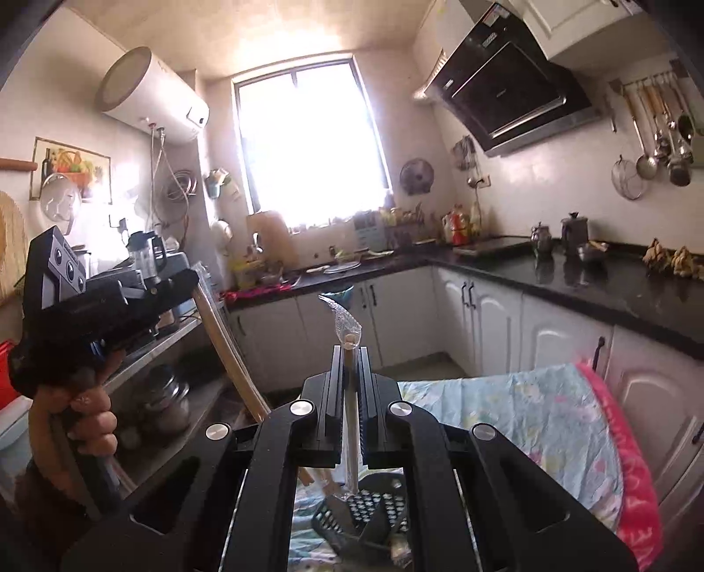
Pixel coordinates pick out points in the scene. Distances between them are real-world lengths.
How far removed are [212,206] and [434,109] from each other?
1973 millimetres

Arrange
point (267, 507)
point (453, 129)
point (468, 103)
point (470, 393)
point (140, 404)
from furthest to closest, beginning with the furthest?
point (453, 129), point (468, 103), point (140, 404), point (470, 393), point (267, 507)

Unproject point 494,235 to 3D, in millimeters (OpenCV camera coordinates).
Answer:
(997, -368, 1643)

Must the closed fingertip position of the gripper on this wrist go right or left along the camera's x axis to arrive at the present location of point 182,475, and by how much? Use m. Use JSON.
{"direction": "left", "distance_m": 0.045}

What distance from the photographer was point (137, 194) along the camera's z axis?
3.878 feet

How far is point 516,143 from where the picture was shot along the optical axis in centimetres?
107.7

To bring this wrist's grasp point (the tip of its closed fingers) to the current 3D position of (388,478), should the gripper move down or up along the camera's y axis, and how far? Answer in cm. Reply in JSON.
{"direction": "down", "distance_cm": 17.9}

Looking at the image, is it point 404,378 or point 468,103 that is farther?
point 404,378

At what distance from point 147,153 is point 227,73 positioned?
1169 millimetres

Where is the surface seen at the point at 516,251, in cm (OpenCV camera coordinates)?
(78.6, -17.6, 109.3)

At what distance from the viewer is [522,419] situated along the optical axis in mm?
413

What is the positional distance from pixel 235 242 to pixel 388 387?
2.102 metres

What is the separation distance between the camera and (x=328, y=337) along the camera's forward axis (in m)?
1.597

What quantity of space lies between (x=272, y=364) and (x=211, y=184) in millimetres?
1345

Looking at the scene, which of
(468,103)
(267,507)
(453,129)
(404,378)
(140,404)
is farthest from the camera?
(453,129)

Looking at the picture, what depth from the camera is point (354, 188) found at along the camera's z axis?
2.033 metres

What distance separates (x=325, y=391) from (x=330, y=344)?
154.6cm

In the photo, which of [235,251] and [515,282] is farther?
[235,251]

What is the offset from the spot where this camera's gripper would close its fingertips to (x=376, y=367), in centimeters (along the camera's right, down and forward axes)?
(17.1, 46.6, 155.0)

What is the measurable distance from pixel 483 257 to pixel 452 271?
0.205 metres

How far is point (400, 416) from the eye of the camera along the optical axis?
7.4 centimetres

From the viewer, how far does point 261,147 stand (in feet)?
6.342

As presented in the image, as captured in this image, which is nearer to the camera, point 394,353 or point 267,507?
point 267,507

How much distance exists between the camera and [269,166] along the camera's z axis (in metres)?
1.963

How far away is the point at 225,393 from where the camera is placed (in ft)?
4.430

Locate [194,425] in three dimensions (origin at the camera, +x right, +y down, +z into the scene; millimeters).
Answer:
(-618, 542, 848)

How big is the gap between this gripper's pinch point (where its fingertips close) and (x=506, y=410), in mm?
515
